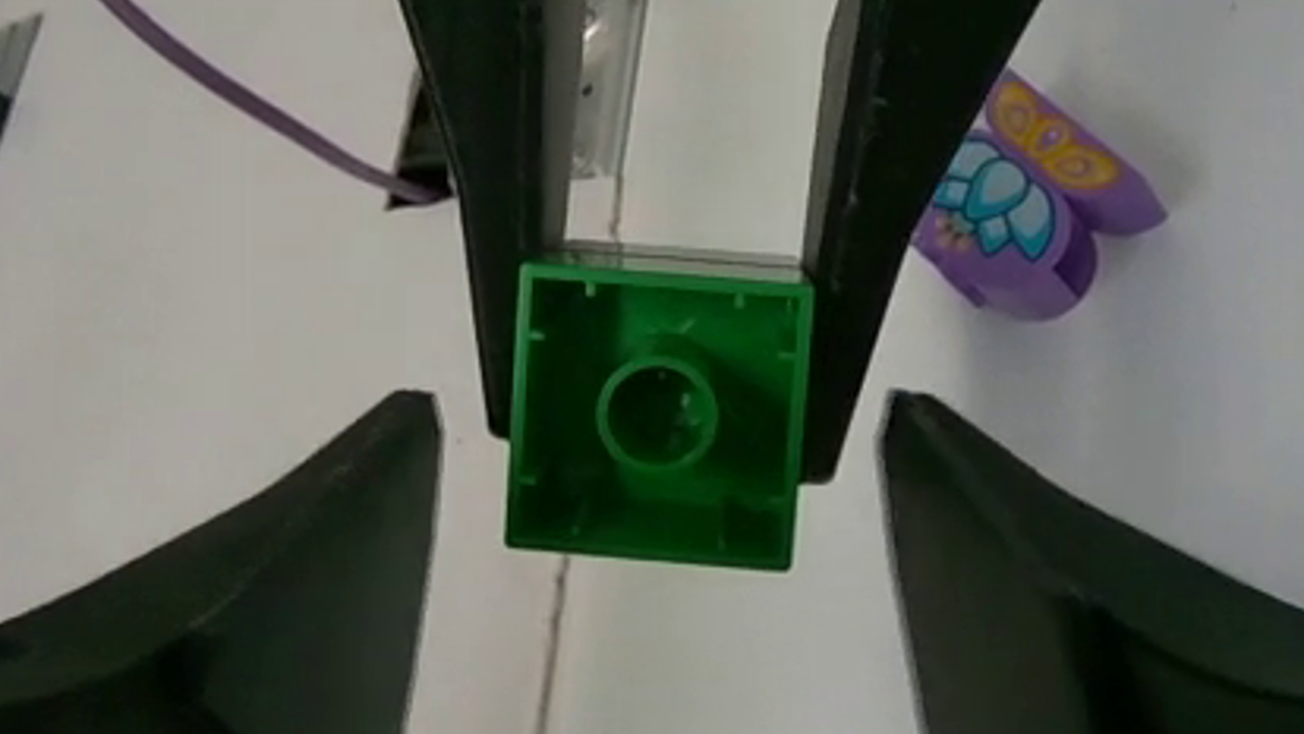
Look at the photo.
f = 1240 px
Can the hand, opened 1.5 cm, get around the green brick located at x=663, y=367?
Nope
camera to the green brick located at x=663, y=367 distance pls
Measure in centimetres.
13.4
